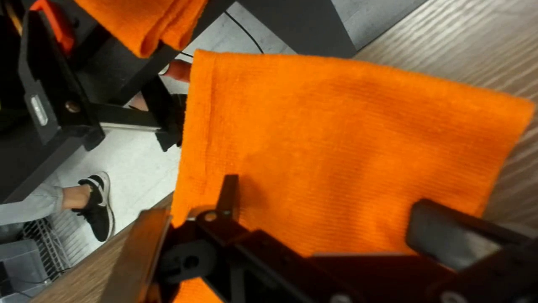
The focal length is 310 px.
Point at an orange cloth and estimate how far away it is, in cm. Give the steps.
Pixel: (348, 137)
Edges: (183, 137), (493, 181)
Size in pixels = sqrt((493 - 183)^2 + (181 - 137)^2) = 313 px
Real size ≈ 14.6 cm
Depth = focal length * real size / size in pixels = 310 * 14.6 / 313 = 14.5 cm
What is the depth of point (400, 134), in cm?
13.7
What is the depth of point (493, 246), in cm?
9.3
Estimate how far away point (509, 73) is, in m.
0.13
